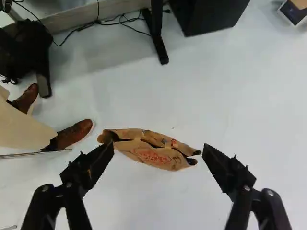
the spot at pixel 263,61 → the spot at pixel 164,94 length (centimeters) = 83.9
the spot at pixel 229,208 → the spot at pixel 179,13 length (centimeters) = 140.4
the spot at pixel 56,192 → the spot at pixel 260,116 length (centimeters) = 104.4
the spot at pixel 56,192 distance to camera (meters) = 0.102
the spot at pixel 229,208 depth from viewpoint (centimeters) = 63.1
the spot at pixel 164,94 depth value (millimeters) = 811
